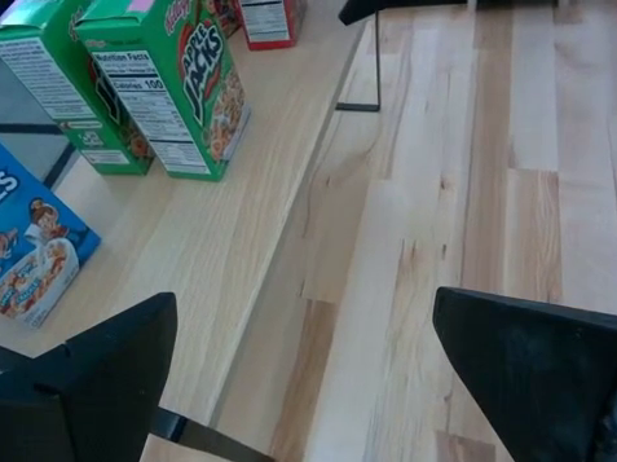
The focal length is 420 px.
<question>Quick one: is the green box at (32, 38) leftward of the tool tip?</question>
<answer>Yes.</answer>
<question>Would you say the red box at (265, 31) is left or right of the gripper?</question>
<answer>Relative to my fingers, the red box at (265, 31) is on my left.</answer>
<question>Is the gripper going to be short of the green box at (32, 38) even after moving 10 cm in the direction it points?</question>
<answer>Yes.</answer>
<question>From the tips of the fingers, how far forward along the approach axis is the red box at (265, 31)?</question>
<answer>Depth-wise, along the approach, the red box at (265, 31) lies in front of the fingers by 29.4 cm.</answer>
